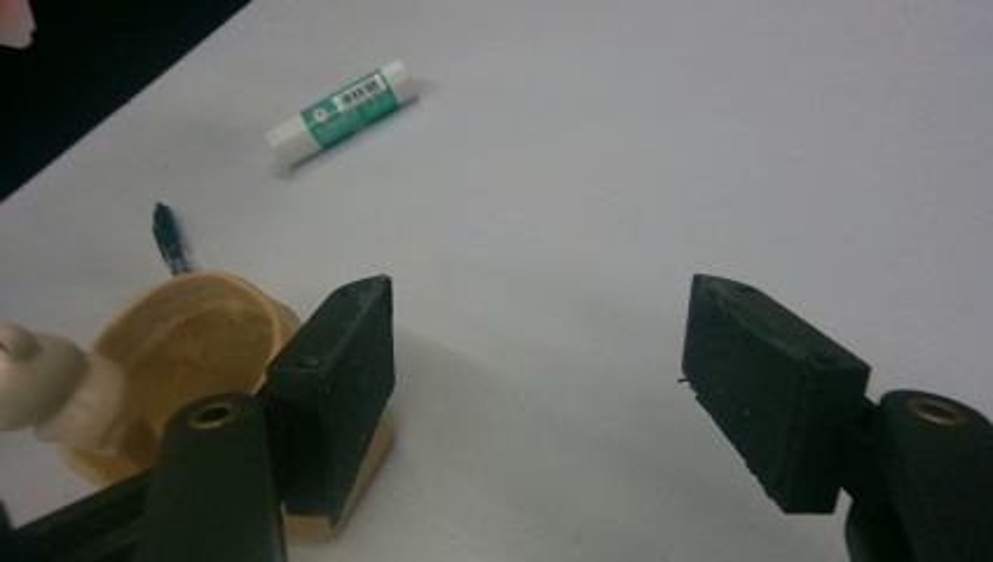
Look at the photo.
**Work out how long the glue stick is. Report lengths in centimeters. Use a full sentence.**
Taking its longest dimension, the glue stick measures about 9.2 cm.

